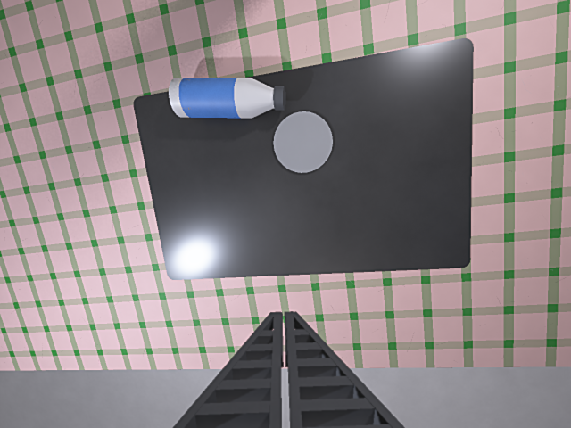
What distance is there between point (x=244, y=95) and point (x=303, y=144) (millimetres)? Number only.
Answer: 107
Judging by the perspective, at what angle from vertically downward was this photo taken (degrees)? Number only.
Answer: 14
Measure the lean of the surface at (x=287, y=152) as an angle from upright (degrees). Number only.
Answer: 90
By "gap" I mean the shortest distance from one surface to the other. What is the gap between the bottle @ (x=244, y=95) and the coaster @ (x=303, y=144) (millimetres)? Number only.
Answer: 15
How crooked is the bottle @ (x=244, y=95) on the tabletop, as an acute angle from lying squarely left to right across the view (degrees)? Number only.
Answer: 2
